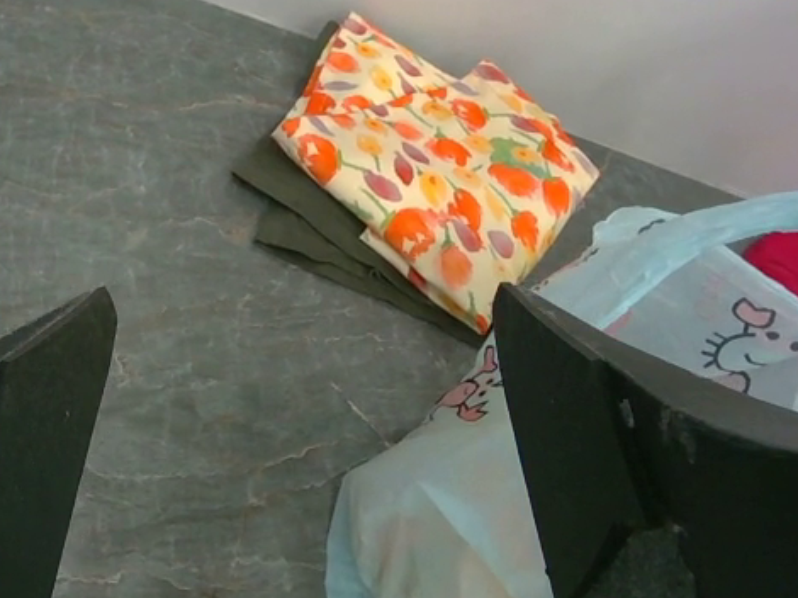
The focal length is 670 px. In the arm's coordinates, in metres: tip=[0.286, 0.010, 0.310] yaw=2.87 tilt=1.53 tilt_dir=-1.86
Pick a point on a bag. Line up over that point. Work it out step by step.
Bag: pixel (430, 541)
Going straight down, the gripper lands at: (129, 556)
Gap right in the picture ≈ 0.122 m
Gap up in the picture ≈ -0.009 m, ignoring height (the point only appears above the landing spot because of the viewpoint)
Picture right, in the arm's axes = (cos(yaw), sin(yaw)) = (cos(2.87), sin(2.87)) = (-0.963, 0.268)
Picture up, in the arm's axes = (-sin(yaw), cos(yaw)) = (-0.268, -0.963)
Move = gap right × picture right + gap up × picture up = 0.122 × (-0.963, 0.268) + (-0.009) × (-0.268, -0.963) = (-0.115, 0.041) m
New position = tip + move = (0.286, 0.010) + (-0.115, 0.041) = (0.171, 0.051) m
Distance to move = √((-0.115)² + 0.041²) = 0.122 m
Lined up before the move (within 0.02 m)? 0.122 ≥ 0.02, so no
